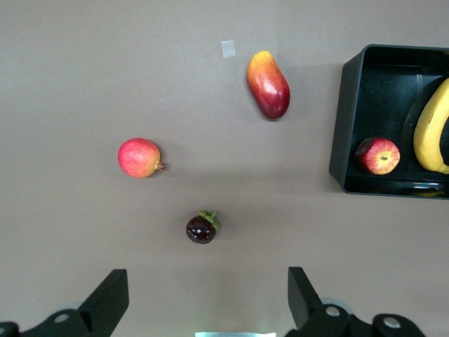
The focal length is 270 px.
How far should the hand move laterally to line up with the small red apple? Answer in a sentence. The left/right gap between the gripper fingers and the small red apple measures 28.2 centimeters to the right.
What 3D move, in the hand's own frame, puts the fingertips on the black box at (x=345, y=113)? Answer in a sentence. Move 22.0 centimeters to the right, 13.7 centimeters up and 32.9 centimeters forward.
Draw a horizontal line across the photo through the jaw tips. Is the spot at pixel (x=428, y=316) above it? No.
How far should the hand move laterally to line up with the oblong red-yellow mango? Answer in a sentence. The left/right gap between the gripper fingers and the oblong red-yellow mango measures 8.2 centimeters to the right.
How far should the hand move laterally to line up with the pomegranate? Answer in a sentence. The left/right gap between the gripper fingers and the pomegranate measures 14.8 centimeters to the left.
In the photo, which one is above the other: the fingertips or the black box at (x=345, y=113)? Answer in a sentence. In the photo, the black box at (x=345, y=113) is above the fingertips.
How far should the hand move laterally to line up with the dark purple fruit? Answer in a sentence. The left/right gap between the gripper fingers and the dark purple fruit measures 4.0 centimeters to the left.
